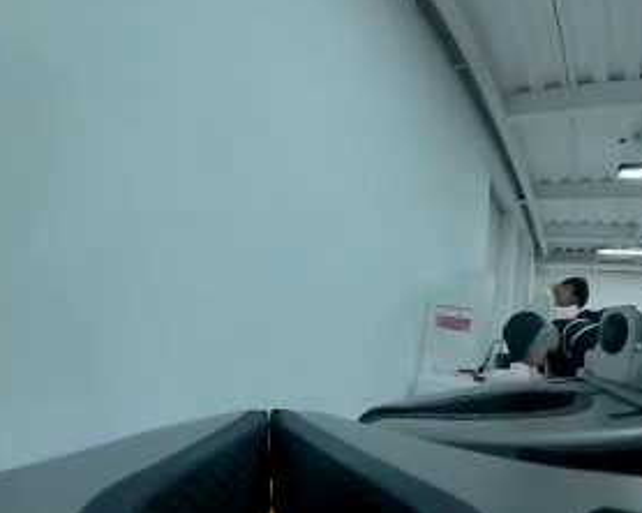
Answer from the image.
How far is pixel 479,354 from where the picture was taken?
166.1 centimetres from the camera.
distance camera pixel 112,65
It's about 59.0 centimetres away.
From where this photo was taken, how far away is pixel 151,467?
6.7 centimetres or so.
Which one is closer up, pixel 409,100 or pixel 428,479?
That's pixel 428,479.
